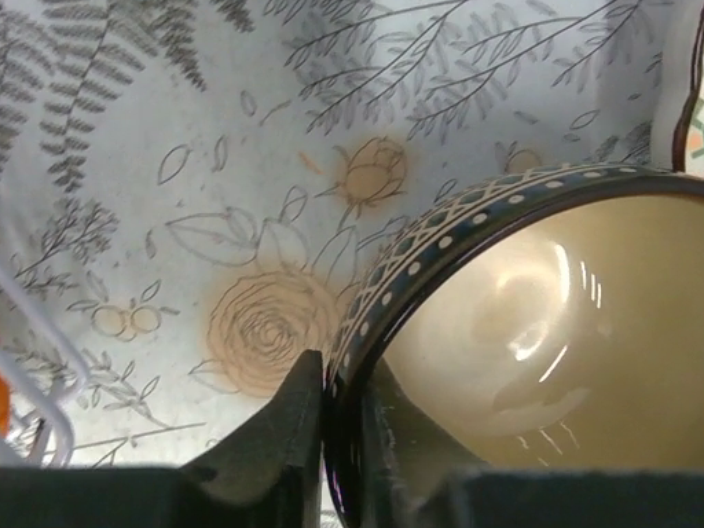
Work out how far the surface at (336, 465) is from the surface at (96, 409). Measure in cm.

9.5 cm

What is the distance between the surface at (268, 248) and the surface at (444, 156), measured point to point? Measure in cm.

5.7 cm

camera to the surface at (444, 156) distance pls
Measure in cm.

17.4 cm

